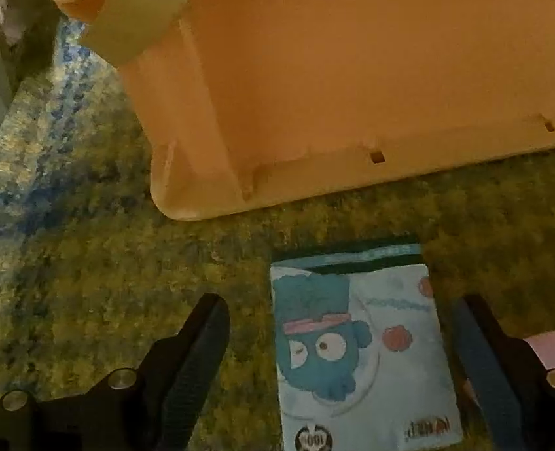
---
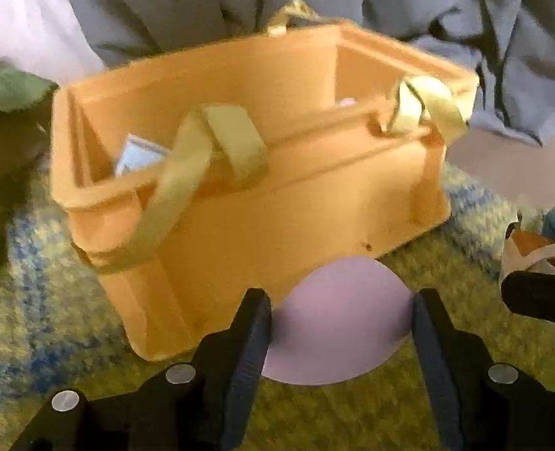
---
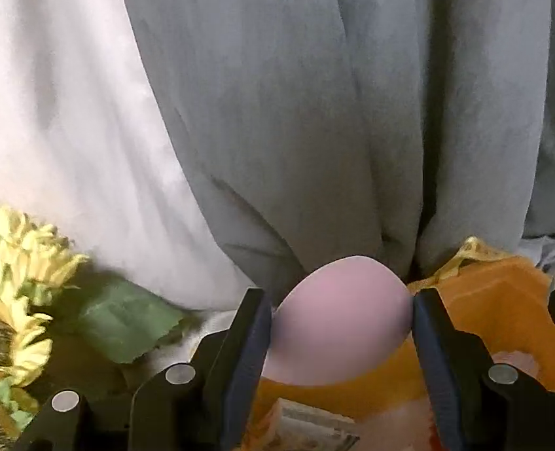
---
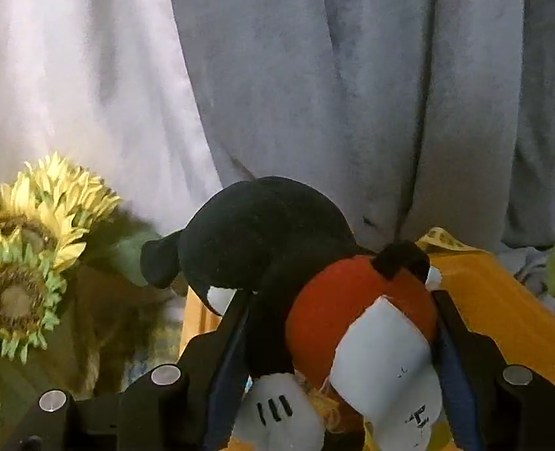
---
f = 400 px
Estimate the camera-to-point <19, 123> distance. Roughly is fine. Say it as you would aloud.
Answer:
three hundred fifty-two millimetres
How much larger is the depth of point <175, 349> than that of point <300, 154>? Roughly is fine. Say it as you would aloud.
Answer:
seventy millimetres
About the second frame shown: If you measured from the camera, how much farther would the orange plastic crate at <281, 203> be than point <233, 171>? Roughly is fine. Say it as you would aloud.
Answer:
fifty millimetres
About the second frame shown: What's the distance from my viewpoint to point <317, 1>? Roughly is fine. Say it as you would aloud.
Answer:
three hundred eighty-seven millimetres
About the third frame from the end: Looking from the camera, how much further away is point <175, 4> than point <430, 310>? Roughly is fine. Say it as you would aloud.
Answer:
two hundred forty-four millimetres
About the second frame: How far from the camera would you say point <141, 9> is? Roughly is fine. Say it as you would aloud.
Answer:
three hundred thirty-eight millimetres
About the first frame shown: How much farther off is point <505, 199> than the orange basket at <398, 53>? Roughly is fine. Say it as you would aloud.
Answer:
thirty-six millimetres
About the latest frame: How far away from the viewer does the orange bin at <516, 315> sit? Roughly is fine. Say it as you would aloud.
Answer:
three hundred two millimetres
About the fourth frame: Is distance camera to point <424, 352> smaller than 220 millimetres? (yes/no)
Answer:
yes
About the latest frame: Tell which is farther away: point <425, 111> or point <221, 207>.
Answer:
point <425, 111>
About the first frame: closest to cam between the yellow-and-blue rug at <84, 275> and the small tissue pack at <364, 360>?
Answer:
the small tissue pack
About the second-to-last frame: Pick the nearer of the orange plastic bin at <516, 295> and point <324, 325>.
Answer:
point <324, 325>
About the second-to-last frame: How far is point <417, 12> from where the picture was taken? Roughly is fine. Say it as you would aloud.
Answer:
two hundred fifty-six millimetres
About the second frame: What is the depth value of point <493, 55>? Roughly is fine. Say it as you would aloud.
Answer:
four hundred seventy-seven millimetres
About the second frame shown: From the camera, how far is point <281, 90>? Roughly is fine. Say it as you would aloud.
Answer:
three hundred eighty-seven millimetres
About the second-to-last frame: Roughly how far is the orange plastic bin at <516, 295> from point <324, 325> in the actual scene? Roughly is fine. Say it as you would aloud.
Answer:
two hundred eighty millimetres
